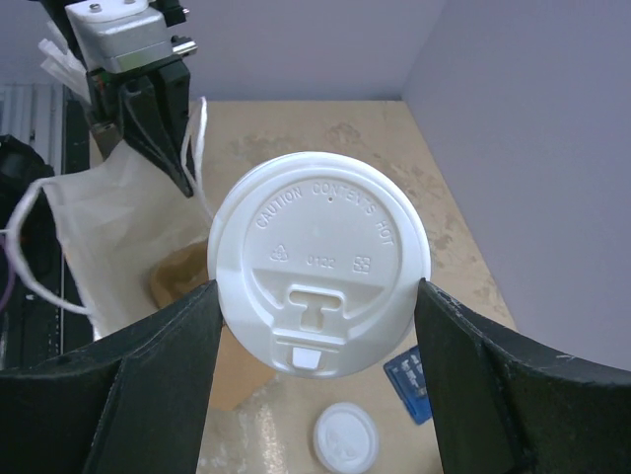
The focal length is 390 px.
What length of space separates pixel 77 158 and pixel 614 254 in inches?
34.43

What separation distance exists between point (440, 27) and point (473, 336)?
90.6cm

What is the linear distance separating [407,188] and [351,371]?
0.723 m

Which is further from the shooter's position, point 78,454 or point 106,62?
point 106,62

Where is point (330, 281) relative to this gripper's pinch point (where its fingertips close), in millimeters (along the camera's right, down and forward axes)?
(4, -4, -7)

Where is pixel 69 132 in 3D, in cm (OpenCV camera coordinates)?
(-46.1, -20.0, 69.7)

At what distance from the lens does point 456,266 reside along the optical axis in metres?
0.759

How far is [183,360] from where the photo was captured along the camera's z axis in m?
0.103

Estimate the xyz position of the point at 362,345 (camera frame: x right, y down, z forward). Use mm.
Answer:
(14, 37, 143)

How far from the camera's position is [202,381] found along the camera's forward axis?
0.390 ft

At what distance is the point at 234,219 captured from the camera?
0.139 meters

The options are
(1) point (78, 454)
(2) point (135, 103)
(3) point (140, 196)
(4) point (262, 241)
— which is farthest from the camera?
(3) point (140, 196)

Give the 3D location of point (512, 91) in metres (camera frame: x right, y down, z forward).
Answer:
(0.332, -0.266, 0.675)

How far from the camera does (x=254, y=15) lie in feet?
2.334

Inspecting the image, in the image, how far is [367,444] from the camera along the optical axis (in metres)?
0.544

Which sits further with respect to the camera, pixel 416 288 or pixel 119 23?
pixel 119 23

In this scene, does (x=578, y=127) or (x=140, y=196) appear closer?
(x=140, y=196)

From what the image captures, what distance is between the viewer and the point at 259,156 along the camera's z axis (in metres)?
0.772

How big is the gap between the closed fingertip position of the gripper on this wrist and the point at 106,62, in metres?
0.189

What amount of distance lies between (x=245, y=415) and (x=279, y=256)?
1.553ft

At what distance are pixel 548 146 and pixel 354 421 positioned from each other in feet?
1.730

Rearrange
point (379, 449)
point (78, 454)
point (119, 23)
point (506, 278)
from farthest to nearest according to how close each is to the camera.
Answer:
1. point (506, 278)
2. point (379, 449)
3. point (119, 23)
4. point (78, 454)

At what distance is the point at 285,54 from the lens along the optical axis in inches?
31.58

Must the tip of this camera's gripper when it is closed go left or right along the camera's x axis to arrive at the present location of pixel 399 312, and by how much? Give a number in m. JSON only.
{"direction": "right", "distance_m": 0.029}

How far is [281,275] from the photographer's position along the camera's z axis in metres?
0.143

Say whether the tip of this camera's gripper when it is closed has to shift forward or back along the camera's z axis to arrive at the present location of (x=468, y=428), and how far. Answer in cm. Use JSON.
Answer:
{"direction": "back", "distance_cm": 5.7}

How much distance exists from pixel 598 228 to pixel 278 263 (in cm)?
59.7
